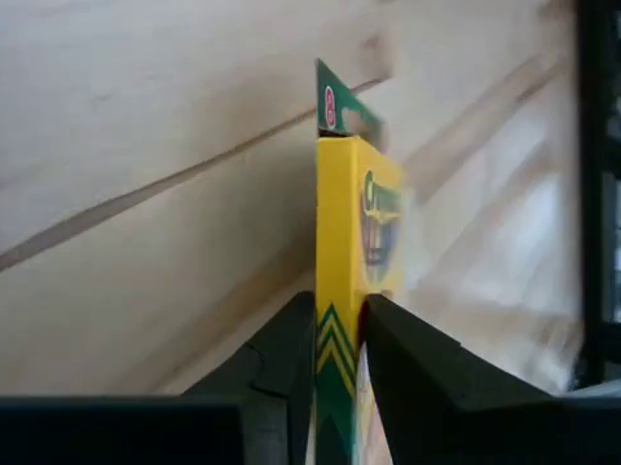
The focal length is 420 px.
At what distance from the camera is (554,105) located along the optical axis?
318 millimetres

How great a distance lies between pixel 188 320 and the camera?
0.106m

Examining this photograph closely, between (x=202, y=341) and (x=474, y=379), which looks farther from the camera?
(x=202, y=341)

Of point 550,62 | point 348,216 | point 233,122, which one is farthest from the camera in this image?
point 550,62

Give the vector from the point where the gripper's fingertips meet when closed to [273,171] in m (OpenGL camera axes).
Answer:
(-0.019, 0.038, -0.013)

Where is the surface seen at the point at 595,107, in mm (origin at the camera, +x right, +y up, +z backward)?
(245, 107, -363)

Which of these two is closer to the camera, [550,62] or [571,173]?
[550,62]

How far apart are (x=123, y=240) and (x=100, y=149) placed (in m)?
0.020

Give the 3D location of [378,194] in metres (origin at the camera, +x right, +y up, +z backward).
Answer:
(0.019, 0.011, -0.117)

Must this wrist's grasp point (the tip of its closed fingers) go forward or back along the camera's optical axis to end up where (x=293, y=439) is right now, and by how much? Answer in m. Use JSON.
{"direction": "back", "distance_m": 0.045}

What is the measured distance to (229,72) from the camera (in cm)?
10.9

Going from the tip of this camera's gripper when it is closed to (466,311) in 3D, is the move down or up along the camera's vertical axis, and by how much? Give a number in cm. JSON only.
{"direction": "down", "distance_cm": 2.4}

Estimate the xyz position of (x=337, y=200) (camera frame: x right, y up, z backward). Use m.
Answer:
(0.006, 0.007, -0.092)

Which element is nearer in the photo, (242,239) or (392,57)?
(242,239)

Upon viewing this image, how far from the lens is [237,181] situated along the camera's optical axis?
0.374 feet

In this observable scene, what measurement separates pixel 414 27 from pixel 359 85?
0.047 m

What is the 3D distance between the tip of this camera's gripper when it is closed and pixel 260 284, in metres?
0.027

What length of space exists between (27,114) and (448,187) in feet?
0.572

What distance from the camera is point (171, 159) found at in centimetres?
9.9

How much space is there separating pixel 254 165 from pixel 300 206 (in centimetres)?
2.2

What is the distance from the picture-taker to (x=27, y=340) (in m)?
0.080

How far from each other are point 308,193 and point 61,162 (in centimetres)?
7.2

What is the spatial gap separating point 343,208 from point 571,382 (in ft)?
1.535

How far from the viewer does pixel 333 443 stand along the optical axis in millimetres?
90

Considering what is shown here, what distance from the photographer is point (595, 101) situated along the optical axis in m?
0.360

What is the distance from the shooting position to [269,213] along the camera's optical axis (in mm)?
123

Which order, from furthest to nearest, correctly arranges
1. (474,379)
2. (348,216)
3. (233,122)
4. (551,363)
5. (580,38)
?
(551,363) > (580,38) > (233,122) > (348,216) > (474,379)
